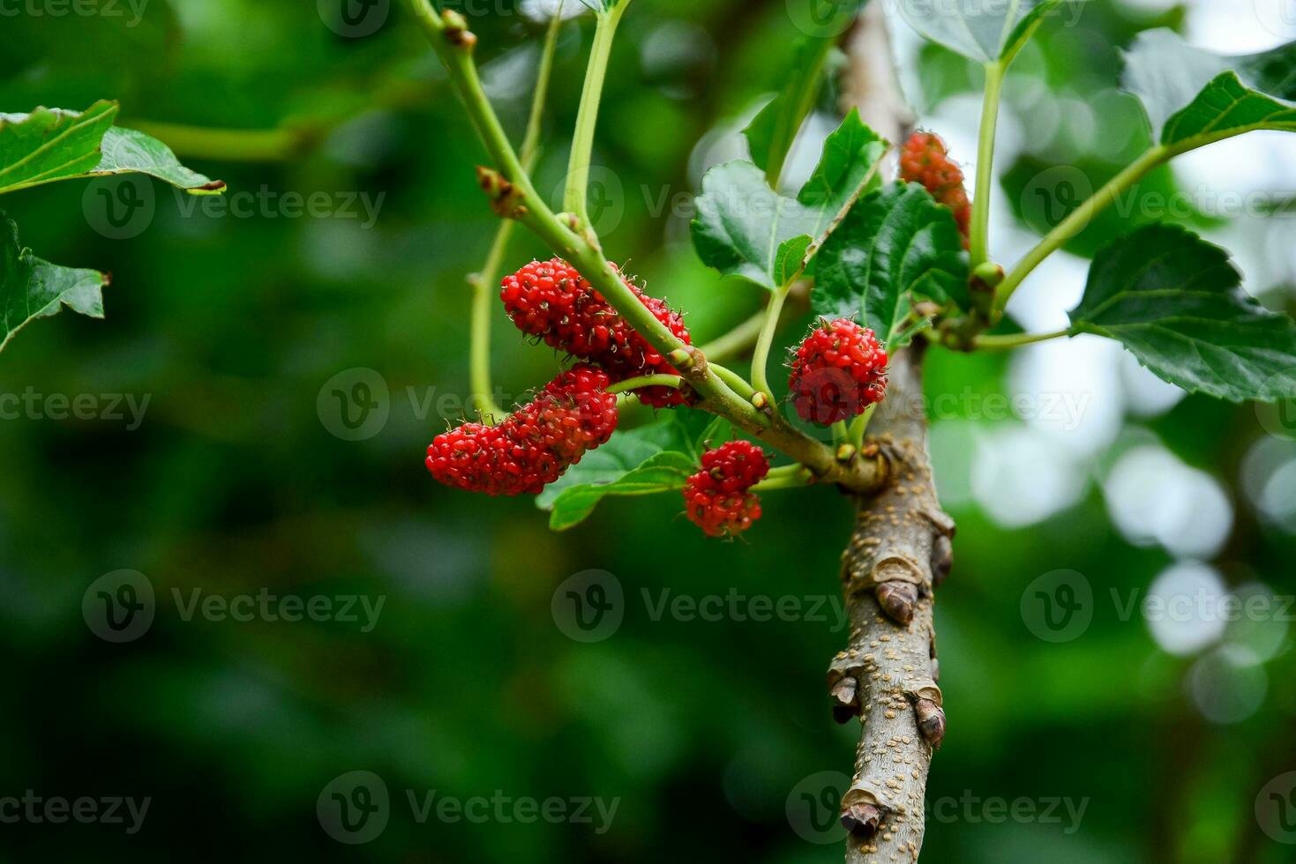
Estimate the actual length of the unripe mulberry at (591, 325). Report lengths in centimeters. roughly 2.6 centimeters
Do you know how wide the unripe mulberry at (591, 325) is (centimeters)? roughly 1.1 centimeters
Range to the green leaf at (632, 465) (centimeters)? roughly 22.2 centimeters
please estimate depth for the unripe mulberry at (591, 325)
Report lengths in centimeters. roughly 17.8 centimeters
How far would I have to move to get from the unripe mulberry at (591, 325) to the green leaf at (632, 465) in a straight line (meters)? roughly 0.048 meters
